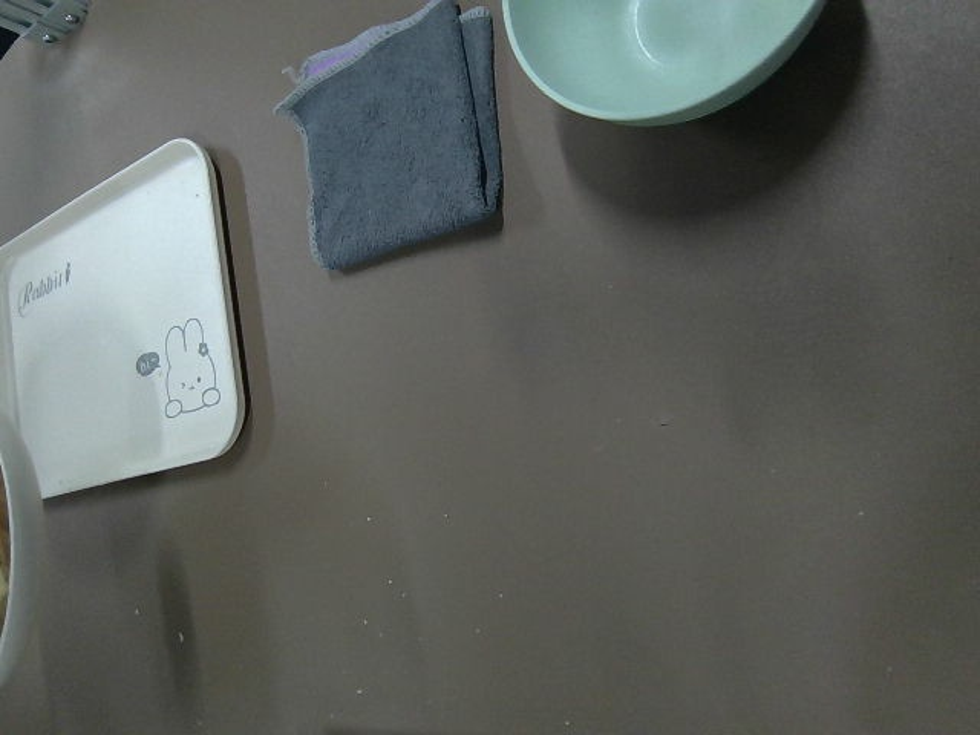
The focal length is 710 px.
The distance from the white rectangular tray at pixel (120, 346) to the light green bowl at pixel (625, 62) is 0.42 meters.
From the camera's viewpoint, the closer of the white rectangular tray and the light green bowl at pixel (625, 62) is the light green bowl.
